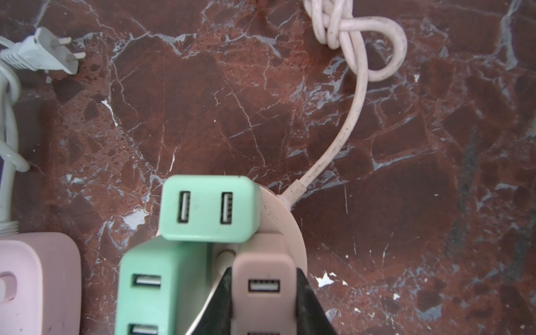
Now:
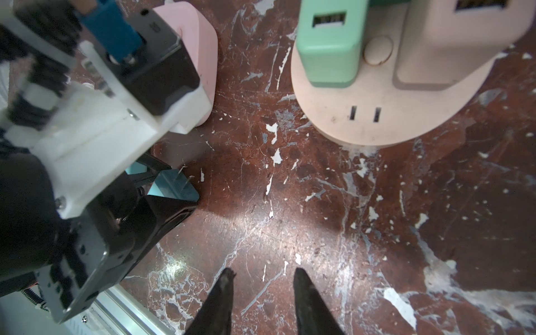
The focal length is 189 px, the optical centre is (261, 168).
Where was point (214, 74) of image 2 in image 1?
[78, 299]
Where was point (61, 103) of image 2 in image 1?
out of view
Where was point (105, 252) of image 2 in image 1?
out of view
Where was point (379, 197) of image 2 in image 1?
out of view
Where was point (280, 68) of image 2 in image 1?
hidden
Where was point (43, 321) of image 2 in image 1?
out of view
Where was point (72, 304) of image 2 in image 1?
out of view
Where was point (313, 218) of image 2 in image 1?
out of view
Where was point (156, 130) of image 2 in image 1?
out of view
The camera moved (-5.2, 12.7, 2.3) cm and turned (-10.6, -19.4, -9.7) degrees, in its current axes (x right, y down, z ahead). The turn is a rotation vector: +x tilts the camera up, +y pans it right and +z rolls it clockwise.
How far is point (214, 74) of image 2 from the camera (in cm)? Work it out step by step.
Match in image 1: (78, 299)
Lens distortion: small, but non-square pixels can throw off triangulation
Estimated depth ≈ 17.9 cm
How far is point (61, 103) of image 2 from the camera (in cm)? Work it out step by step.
Match in image 1: out of view, so can't triangulate
Estimated depth ≈ 8.6 cm
